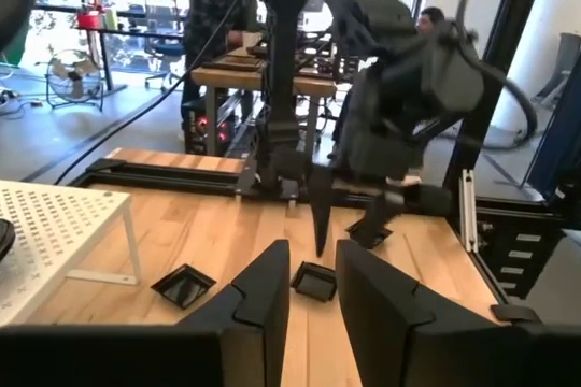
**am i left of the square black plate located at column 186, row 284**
no

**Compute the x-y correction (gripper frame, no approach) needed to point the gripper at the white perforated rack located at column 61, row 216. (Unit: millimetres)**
247 left and 90 down

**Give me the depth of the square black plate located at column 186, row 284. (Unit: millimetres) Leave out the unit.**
471

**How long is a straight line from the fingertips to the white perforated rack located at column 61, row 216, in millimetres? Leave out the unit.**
357

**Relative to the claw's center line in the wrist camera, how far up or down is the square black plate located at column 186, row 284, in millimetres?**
216 down

